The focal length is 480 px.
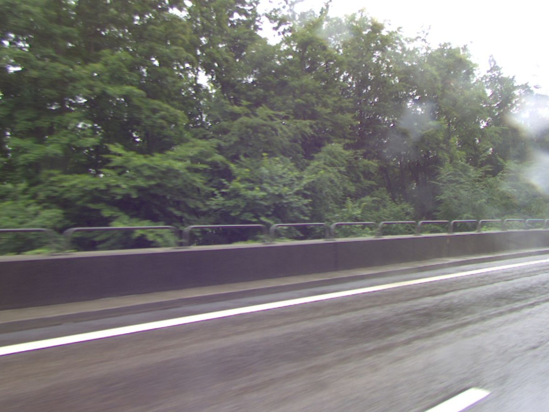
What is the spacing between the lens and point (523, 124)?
44984 millimetres

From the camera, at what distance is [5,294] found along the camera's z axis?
6505 mm

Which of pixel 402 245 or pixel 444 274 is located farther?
pixel 402 245

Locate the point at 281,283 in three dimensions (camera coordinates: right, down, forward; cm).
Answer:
(13, 144, 919)

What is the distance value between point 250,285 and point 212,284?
2.33 ft

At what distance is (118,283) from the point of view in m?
7.58

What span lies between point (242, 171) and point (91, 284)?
34.0 ft

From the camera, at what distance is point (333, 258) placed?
11.3 metres

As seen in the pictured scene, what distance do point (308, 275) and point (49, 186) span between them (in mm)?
8897

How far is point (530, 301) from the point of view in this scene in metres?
8.43

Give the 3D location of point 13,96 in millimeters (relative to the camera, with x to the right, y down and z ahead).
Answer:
(-9009, -3620, 16077)

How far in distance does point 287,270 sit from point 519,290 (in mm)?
4572

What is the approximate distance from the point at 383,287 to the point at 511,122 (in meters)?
41.7

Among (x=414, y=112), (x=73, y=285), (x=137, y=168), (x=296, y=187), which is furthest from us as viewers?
(x=414, y=112)

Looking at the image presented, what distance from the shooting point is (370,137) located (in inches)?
1530

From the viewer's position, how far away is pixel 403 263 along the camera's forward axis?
41.7ft

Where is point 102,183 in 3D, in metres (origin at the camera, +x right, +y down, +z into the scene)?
(-4.93, -0.62, 13.45)

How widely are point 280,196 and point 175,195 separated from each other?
394 cm

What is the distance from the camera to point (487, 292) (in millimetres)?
9232

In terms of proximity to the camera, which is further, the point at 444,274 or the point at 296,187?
the point at 296,187

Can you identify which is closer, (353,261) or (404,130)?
(353,261)

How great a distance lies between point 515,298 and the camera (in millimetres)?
8696

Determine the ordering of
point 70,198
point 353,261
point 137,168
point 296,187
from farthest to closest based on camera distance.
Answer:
point 296,187 → point 70,198 → point 137,168 → point 353,261
